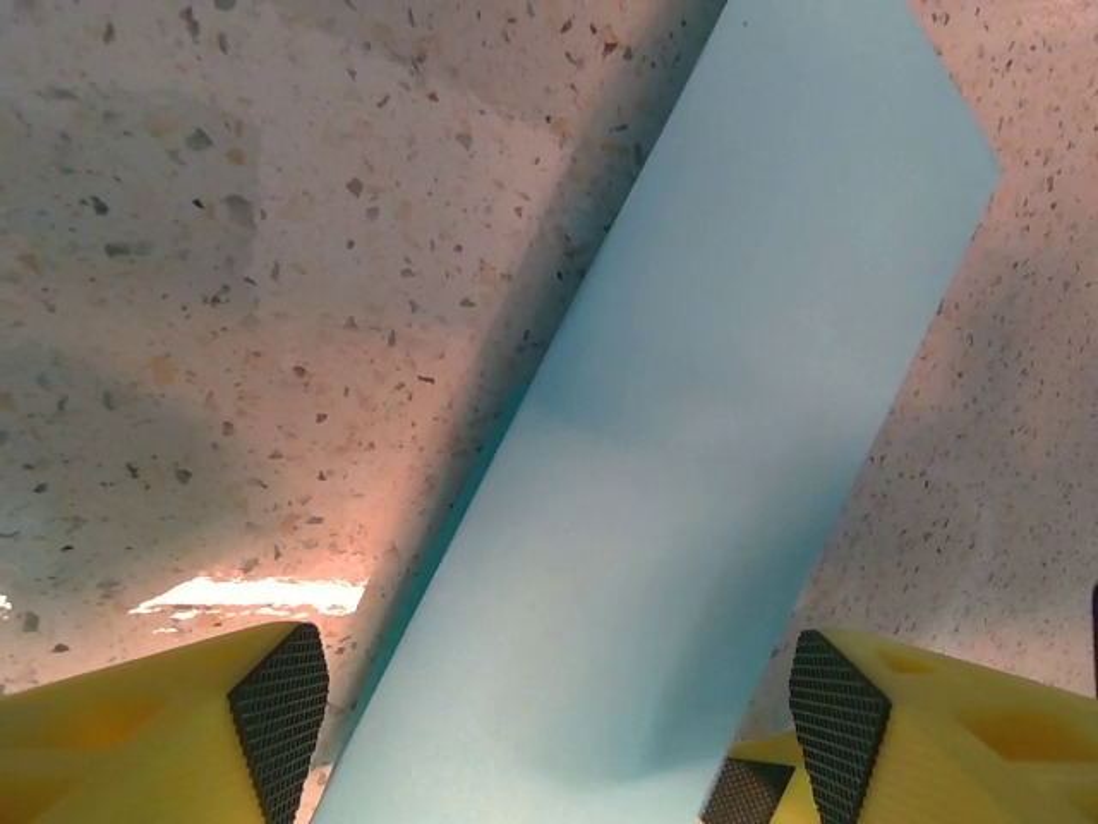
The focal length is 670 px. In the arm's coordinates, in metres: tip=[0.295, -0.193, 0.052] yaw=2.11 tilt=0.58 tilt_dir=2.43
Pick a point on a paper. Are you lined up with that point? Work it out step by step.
Paper: at (687, 466)
Spot straight below the gripper: (460, 553)
Offset right in the picture ≈ 0.048 m
Offset up in the picture ≈ 0.008 m
Picture right, in the arm's axes = (cos(yaw), sin(yaw)) = (cos(2.11), sin(2.11)) = (-0.513, 0.858)
Picture up, in the arm's axes = (-sin(yaw), cos(yaw)) = (-0.858, -0.513)
Move = offset right × picture right + offset up × picture up = 0.048 × (-0.513, 0.858) + 0.008 × (-0.858, -0.513) = (-0.031, 0.037) m
New position = tip + move = (0.295, -0.193) + (-0.031, 0.037) = (0.264, -0.156) m
Length of the move = √((-0.031)² + 0.037²) = 0.048 m
Lined up (within 0.02 m)? 0.048 ≥ 0.02, so no
